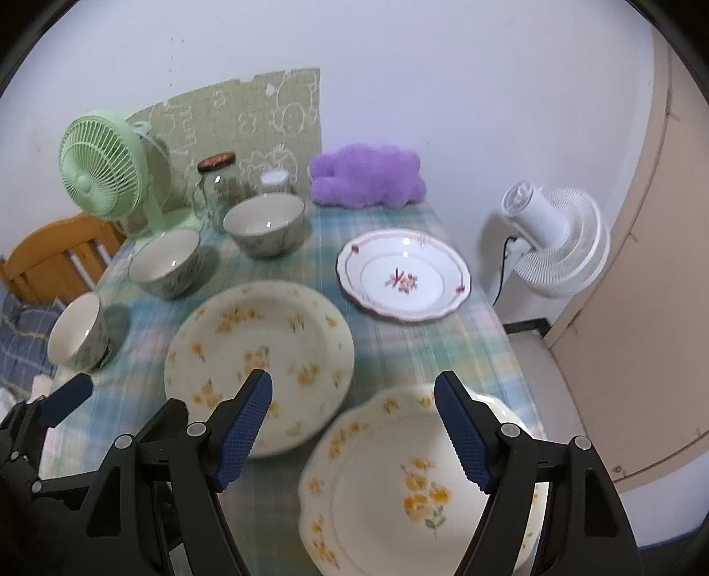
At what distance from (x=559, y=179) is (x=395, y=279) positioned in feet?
2.164

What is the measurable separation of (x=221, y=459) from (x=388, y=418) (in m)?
0.182

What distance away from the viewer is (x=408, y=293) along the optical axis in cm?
34.8

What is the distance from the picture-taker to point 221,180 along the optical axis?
1.276 ft

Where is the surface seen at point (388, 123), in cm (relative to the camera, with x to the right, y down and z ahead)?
(7.4, -36.6, 46.5)

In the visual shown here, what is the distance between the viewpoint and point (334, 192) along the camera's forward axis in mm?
478

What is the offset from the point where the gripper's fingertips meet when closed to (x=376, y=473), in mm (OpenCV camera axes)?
(20, 107, 70)

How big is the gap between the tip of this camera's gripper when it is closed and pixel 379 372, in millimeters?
157

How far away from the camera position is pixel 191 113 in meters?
0.378

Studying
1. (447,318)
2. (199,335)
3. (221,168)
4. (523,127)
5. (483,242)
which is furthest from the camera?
(483,242)

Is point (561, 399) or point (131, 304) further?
point (561, 399)

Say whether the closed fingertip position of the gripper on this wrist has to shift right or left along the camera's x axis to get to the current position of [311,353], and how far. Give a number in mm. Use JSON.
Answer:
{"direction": "left", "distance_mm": 43}

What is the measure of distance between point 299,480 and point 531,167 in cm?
80.5

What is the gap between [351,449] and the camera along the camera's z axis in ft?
0.672

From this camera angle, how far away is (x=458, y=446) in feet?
0.270

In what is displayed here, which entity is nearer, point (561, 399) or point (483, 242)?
point (483, 242)

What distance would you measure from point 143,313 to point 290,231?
263 mm

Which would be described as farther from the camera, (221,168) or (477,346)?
(221,168)

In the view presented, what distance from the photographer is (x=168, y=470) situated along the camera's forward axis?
0.059m

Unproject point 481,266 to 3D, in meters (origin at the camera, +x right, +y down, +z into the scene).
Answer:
(0.408, -0.118, 0.790)

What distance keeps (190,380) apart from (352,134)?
51.2 centimetres

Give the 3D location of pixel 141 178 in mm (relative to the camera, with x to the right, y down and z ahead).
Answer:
(-322, -191, 292)

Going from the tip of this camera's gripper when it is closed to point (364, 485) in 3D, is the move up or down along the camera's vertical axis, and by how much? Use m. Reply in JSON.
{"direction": "down", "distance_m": 0.115}

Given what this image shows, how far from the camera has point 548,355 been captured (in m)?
1.072

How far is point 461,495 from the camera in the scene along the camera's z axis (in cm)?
18.8

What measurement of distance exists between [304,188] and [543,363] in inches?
49.25

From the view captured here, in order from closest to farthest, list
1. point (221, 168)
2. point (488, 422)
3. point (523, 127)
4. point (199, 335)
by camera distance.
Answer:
point (488, 422)
point (199, 335)
point (221, 168)
point (523, 127)
